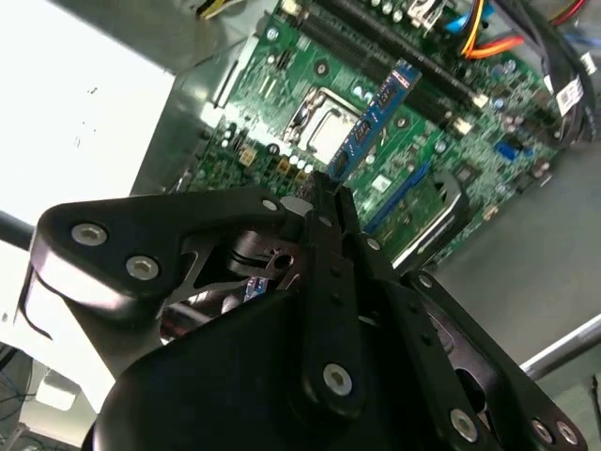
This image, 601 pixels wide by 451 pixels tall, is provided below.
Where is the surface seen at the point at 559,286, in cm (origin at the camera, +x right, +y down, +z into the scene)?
(17.4, 4.3, 24.7)

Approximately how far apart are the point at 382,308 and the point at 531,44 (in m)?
0.202

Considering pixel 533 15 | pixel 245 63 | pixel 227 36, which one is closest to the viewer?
pixel 533 15

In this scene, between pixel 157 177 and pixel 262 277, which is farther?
pixel 157 177

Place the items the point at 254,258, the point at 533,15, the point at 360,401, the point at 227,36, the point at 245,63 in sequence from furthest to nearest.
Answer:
the point at 245,63, the point at 227,36, the point at 533,15, the point at 254,258, the point at 360,401

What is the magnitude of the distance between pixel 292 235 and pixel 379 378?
0.059 metres

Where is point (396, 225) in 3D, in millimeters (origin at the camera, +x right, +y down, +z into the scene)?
(78, 2, 300)

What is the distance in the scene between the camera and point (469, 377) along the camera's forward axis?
0.101 m

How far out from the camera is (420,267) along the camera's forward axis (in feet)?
1.186

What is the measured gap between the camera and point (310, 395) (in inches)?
2.39

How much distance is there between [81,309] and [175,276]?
18 mm

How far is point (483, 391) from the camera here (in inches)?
3.82

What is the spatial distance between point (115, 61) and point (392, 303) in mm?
143

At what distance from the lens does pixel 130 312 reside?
0.070m

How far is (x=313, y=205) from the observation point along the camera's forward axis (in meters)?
0.145

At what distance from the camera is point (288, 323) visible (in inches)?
3.23

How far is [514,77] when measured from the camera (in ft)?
0.888

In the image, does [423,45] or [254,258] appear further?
[423,45]

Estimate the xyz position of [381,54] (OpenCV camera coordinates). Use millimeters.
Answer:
(59, -121, 267)

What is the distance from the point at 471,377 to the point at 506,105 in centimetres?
24.9

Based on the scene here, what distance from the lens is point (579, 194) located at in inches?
10.42

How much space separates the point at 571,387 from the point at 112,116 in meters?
0.281

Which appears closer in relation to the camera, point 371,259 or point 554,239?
point 371,259
